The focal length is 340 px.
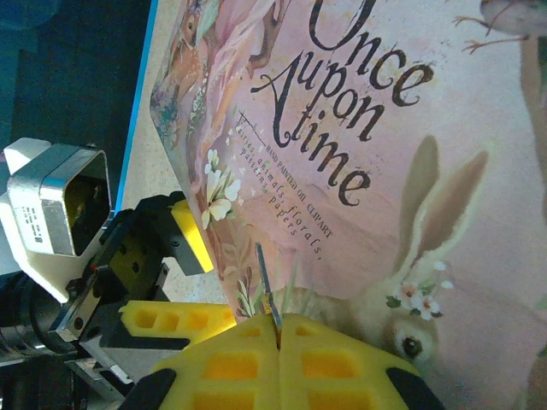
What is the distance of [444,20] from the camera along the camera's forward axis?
0.074 metres

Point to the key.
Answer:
(267,286)

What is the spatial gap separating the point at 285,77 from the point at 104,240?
15.2cm

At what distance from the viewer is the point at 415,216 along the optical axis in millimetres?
75

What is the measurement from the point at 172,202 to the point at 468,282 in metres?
0.192

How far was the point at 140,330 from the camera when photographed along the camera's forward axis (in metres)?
0.146

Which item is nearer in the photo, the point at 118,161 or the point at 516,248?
the point at 516,248

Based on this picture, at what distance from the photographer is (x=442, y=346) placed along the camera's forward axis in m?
0.069

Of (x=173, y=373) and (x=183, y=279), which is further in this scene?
(x=183, y=279)

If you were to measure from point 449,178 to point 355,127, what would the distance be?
30 mm

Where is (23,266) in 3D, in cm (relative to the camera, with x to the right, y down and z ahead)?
(-11.9, 2.8, 15.7)

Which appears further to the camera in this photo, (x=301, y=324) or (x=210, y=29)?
(x=210, y=29)

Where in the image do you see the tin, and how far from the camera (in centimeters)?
(410, 171), 7.7 centimeters

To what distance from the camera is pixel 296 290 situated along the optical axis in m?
0.102

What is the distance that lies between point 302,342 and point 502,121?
60 millimetres

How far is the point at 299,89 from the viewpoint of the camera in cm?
11.0

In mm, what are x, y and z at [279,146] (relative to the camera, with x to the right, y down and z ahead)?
(1, -21, 116)

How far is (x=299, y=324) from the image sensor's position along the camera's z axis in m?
0.083

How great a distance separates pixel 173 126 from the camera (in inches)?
7.56
